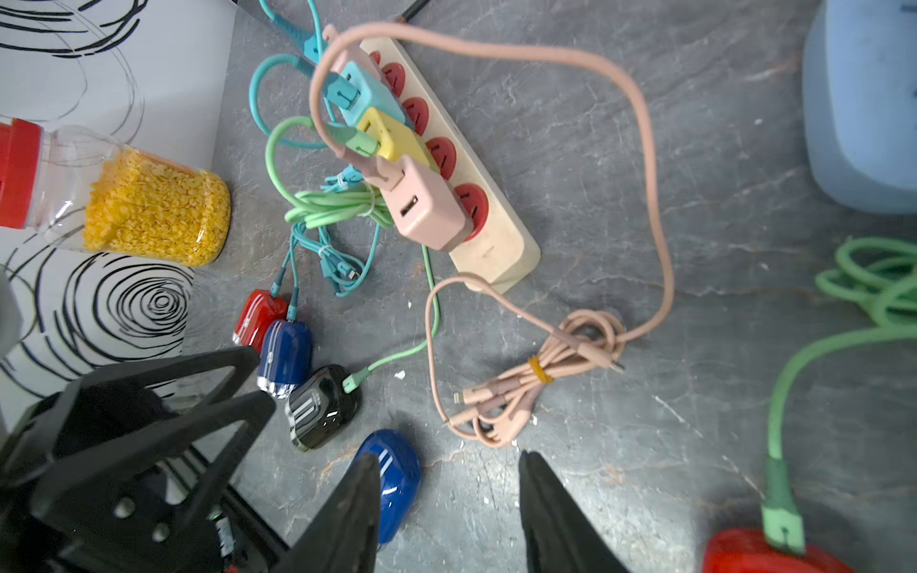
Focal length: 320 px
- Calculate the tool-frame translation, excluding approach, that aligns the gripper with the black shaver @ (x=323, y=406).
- left 106 millimetres; down 116 millimetres
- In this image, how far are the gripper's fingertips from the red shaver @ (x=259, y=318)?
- about 321 millimetres
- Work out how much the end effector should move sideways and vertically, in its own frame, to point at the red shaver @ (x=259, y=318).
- left 204 millimetres; down 95 millimetres
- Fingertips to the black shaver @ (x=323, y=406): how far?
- about 207 millimetres
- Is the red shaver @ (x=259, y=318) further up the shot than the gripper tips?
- yes
